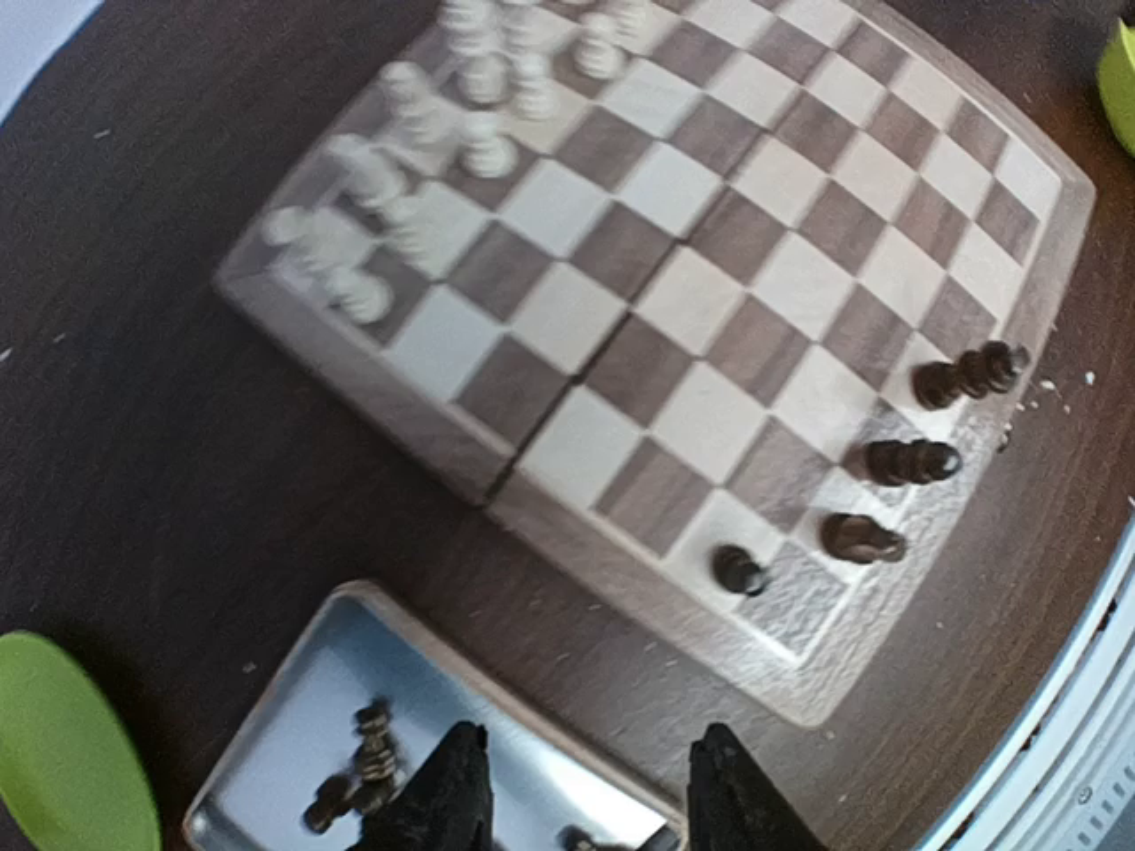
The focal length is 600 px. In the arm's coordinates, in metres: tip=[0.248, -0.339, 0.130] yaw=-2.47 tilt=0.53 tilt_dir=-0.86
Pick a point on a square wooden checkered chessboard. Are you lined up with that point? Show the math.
Square wooden checkered chessboard: at (651, 335)
Going straight down, the gripper lands at: (595, 619)
Gap right in the image ≈ 0.019 m
Gap up in the image ≈ 0.099 m
Image right, in the arm's axes = (cos(yaw), sin(yaw)) = (cos(-2.47), sin(-2.47)) = (-0.783, -0.622)
Image up, in the arm's axes = (-sin(yaw), cos(yaw)) = (0.622, -0.783)
Move = gap right * image right + gap up * image up = 0.019 * (-0.783, -0.622) + 0.099 * (0.622, -0.783) = (0.047, -0.089) m
Goal = tip + move = (0.248, -0.339) + (0.047, -0.089) = (0.295, -0.428) m
Distance to move = sqrt(0.047^2 + (-0.089)^2) = 0.101 m
Lined up (within 0.02 m)? 0.101 >= 0.02, so no
